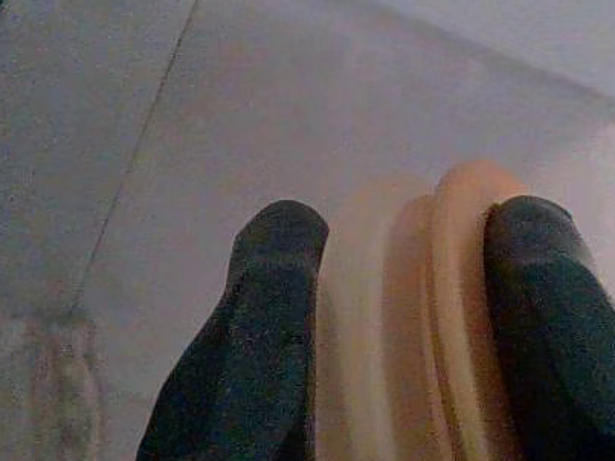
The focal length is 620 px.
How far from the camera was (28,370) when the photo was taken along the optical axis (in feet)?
2.298

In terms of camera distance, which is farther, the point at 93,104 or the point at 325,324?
the point at 93,104

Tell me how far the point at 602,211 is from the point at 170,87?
0.472 metres

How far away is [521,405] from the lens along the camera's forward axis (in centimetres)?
6.3

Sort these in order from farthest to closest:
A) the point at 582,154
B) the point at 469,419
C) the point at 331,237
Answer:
the point at 582,154
the point at 331,237
the point at 469,419

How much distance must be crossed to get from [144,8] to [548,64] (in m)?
0.426

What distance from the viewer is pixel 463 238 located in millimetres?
82

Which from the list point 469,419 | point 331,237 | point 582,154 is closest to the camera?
point 469,419

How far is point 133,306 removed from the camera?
2.249 feet

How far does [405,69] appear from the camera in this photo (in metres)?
0.634

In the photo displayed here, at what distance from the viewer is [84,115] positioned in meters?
0.685

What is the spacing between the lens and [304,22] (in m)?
0.649

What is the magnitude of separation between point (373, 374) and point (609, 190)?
0.624m

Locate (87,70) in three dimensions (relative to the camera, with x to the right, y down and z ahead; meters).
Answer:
(-0.236, -0.172, 0.682)

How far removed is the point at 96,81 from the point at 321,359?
0.673 meters

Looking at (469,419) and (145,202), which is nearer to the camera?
(469,419)

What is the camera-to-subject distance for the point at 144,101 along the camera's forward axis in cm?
67.7

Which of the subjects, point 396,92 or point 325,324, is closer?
point 325,324

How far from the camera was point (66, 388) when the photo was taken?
69.4cm

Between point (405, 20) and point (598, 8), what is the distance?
25.2cm

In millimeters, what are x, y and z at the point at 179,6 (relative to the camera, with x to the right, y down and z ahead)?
(-136, -239, 665)

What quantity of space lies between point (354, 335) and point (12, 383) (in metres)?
0.724

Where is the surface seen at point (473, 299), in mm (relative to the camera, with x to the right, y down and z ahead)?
(20, 8, 74)
